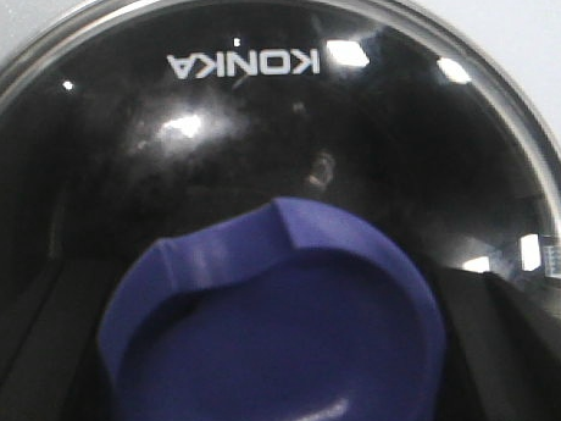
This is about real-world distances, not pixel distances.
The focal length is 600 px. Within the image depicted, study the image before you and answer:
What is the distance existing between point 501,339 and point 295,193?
0.064 m

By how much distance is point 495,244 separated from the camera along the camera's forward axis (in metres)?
0.154

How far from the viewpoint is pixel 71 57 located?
144 mm

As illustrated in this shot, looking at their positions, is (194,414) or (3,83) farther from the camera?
(3,83)

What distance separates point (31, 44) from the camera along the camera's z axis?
0.475 ft

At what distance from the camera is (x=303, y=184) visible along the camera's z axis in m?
0.147

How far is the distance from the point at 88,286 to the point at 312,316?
0.121ft

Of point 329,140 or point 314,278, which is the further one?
point 329,140

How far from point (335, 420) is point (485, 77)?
96 millimetres

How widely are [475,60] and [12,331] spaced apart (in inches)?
4.82

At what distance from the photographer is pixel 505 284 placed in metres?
0.104

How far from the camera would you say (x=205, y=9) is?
144 millimetres

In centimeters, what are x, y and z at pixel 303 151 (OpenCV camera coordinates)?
(0.6, -1.4, 14.7)

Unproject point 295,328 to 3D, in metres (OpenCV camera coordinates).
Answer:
(0.002, 0.019, 0.099)

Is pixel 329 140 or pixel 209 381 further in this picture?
pixel 329 140

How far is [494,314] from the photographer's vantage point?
0.101 metres

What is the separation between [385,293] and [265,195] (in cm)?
5.5

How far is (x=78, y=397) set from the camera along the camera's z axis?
8.5 centimetres

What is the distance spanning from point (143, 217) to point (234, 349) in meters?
0.058

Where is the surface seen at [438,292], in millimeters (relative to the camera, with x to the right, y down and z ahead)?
(28, 14, 107)

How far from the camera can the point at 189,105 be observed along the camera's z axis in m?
0.145
